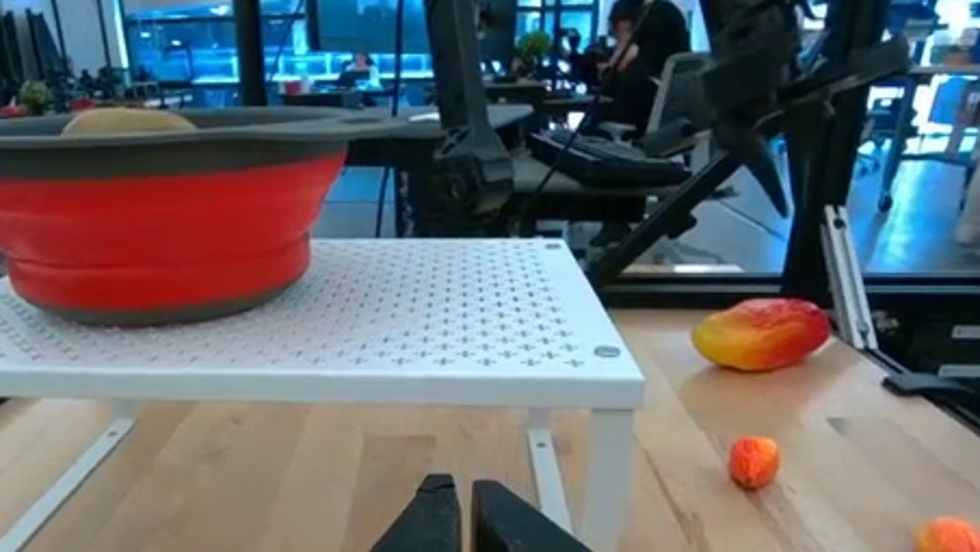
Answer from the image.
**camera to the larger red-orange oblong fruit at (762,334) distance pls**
Somewhere near 0.56 m.

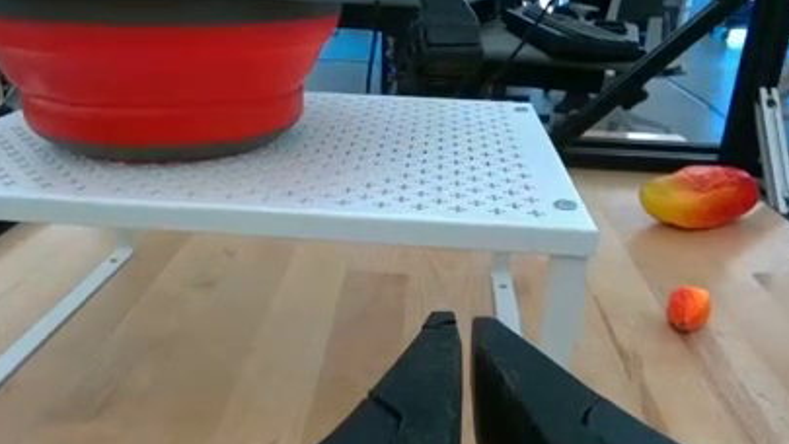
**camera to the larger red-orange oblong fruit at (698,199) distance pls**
Somewhere near 0.57 m.

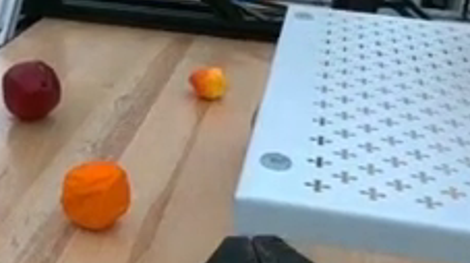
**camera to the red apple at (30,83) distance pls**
Somewhere near 0.53 m.

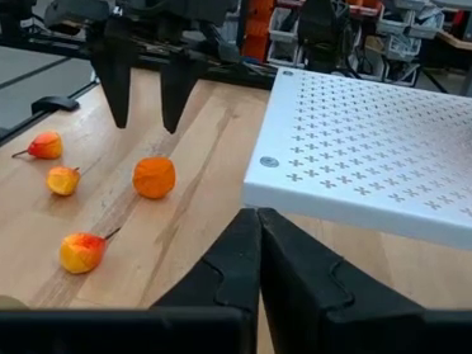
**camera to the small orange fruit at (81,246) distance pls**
Somewhere near 0.30 m.

